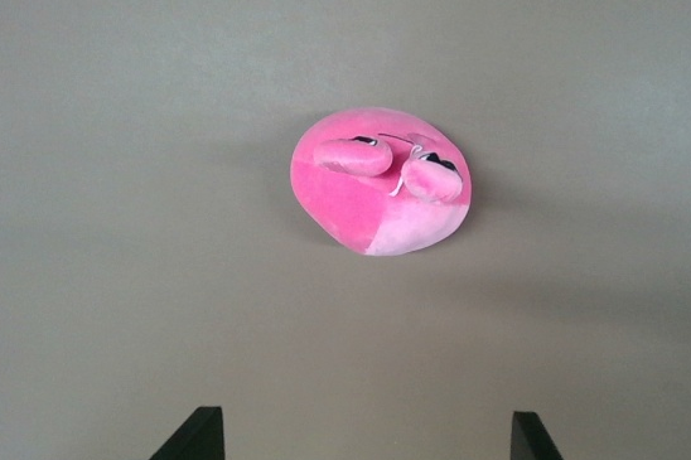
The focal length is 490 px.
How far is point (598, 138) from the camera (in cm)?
54.8
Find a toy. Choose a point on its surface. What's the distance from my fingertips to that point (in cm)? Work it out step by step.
Where the fingertips would meet: at (367, 442), depth ≈ 16.4 cm
Toy: at (378, 177), depth ≈ 41.8 cm
Forward = object depth - fingertip depth = 41.8 - 16.4 = 25.4 cm
Right of the fingertips ≈ -0.6 cm
Down from the fingertips ≈ -13.1 cm
Total distance = sqrt(forward^2 + right^2 + down^2) = sqrt(25.4^2 + (-0.6)^2 + (-13.1)^2) = 28.6 cm
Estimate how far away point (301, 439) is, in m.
0.659
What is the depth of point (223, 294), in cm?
61.1
